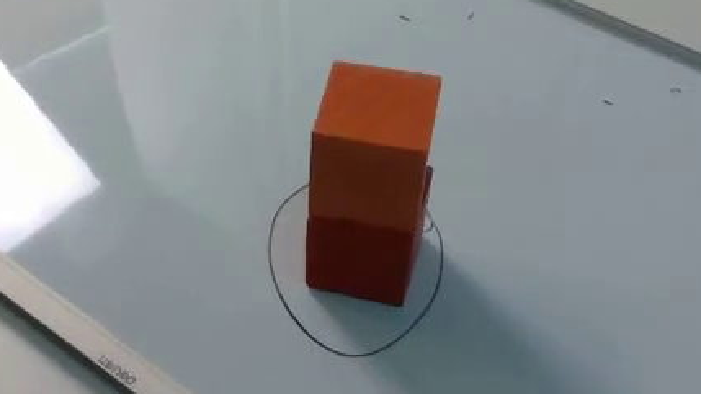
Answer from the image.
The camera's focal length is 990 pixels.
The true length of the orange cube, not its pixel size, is 6.8 cm.
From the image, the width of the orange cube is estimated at 4.8 cm.
